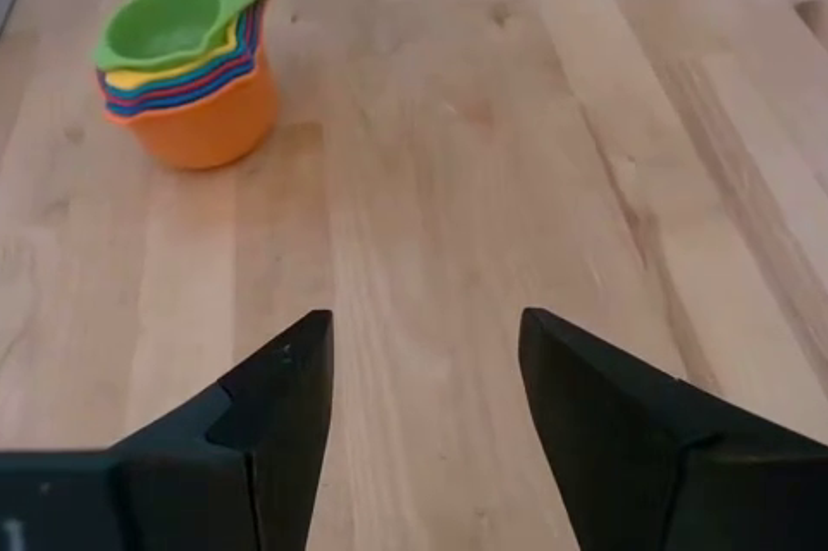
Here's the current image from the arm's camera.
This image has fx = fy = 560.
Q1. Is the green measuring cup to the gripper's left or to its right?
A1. left

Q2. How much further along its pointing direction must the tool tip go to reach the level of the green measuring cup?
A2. 8.1 inches

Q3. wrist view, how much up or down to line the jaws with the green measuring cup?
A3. up 2.5 inches

